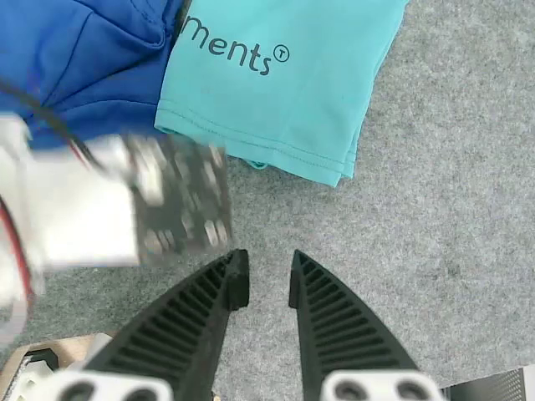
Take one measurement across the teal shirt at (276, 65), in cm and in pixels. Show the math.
True size ~ 13.3 cm
Edges: (179, 35), (371, 96)
Apparent size = sqrt((371 - 179)**2 + (96 - 35)**2) = 201 px
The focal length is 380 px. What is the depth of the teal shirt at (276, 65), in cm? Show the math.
Distance = focal length * true size / apparent size = 380 * 13.3 / 201 = 25.1 cm
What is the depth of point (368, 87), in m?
0.264
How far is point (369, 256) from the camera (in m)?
0.301
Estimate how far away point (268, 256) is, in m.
0.277
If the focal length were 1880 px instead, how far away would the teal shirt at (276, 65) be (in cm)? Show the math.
Distance = focal length * true size / apparent size = 1880 * 13.3 / 201 = 124.4 cm
